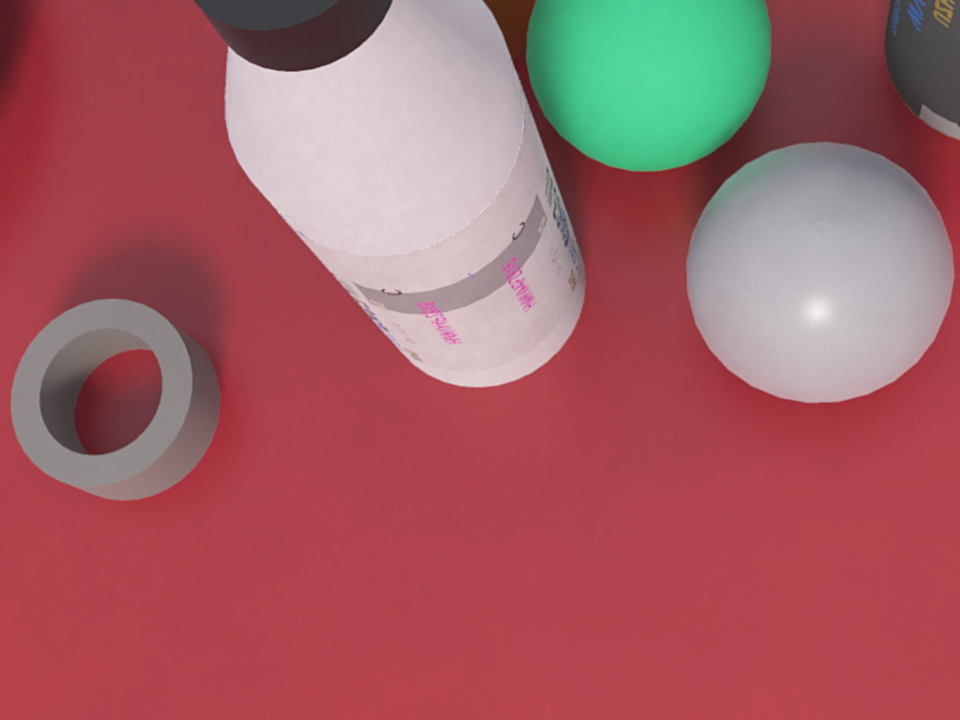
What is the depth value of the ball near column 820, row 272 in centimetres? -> 29.0 cm
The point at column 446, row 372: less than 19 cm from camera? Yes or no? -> No
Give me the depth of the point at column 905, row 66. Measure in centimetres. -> 33.5 cm
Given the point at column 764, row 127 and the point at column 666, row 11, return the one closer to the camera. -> The point at column 666, row 11
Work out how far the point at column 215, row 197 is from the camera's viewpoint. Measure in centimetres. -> 38.2 cm
